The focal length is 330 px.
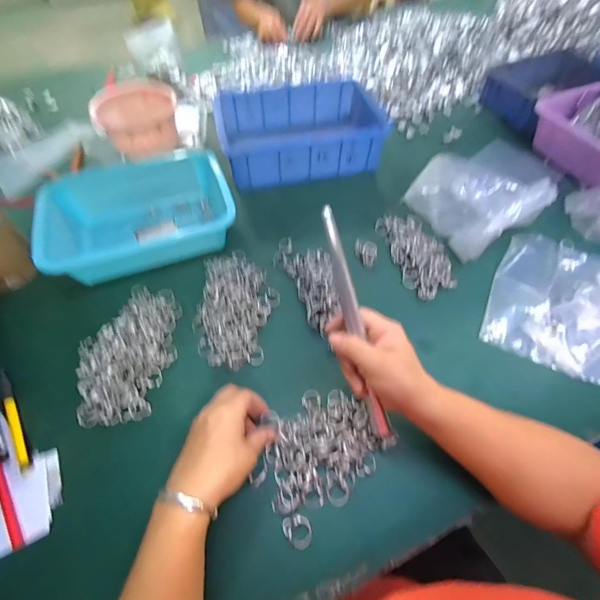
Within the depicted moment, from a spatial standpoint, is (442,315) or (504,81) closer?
(442,315)

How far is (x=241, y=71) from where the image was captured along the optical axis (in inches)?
32.00

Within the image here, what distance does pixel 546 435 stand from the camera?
1.027ft

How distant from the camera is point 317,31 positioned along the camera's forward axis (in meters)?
0.896

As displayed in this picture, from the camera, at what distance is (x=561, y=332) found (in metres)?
0.432

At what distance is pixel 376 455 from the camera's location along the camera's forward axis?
36.3 centimetres

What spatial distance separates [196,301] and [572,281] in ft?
1.798

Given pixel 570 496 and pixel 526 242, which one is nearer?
pixel 570 496

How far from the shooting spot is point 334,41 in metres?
0.911

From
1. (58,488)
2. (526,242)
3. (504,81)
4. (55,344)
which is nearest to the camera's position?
(58,488)

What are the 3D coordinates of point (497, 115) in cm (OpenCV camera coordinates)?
(43.3, -40.4, 71.4)

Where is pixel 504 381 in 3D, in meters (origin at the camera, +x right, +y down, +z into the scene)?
(0.255, 0.102, 0.406)

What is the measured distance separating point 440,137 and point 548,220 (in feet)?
0.955

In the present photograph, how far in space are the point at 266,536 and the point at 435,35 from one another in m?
1.080

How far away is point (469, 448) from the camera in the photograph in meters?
0.305

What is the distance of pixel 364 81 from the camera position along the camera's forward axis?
73.7 cm

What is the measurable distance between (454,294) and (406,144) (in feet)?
1.260

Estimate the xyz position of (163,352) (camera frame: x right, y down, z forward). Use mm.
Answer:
(-176, 67, 420)

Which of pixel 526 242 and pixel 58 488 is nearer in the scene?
pixel 58 488

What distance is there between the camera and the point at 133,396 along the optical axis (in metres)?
0.388

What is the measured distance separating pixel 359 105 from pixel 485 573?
77.9 cm

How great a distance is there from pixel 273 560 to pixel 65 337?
382 millimetres

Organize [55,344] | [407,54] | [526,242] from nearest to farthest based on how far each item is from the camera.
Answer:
[55,344], [526,242], [407,54]
